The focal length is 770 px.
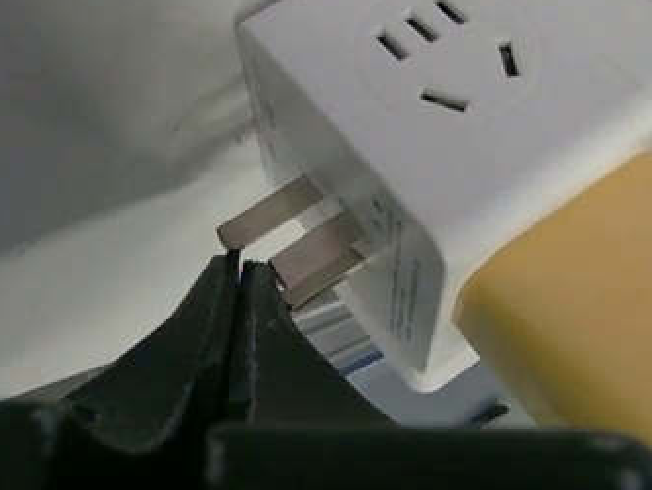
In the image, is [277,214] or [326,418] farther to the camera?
[277,214]

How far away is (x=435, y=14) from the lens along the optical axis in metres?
0.131

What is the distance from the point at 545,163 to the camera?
11.7cm

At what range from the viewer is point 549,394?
0.377 feet

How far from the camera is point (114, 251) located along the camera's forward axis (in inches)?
6.48

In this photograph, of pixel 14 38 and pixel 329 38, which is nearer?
pixel 14 38

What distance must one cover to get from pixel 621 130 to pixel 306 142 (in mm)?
52

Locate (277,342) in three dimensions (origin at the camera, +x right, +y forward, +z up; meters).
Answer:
(-0.007, 0.101, -0.012)

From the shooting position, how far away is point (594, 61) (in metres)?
0.125

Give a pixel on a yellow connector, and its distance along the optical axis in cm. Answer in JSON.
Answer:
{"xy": [649, 316], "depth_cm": 11.3}

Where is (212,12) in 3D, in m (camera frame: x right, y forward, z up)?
(-0.020, 0.128, 0.040)

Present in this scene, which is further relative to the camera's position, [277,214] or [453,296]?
[277,214]

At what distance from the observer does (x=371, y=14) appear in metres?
0.131

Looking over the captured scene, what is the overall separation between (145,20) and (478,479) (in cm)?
10.3

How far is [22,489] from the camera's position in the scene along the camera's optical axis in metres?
0.033

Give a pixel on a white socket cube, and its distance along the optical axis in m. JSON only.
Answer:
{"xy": [492, 100], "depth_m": 0.122}

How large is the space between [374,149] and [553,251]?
3.1 centimetres

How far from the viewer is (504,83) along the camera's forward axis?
0.405ft

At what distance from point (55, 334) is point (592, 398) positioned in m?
0.118
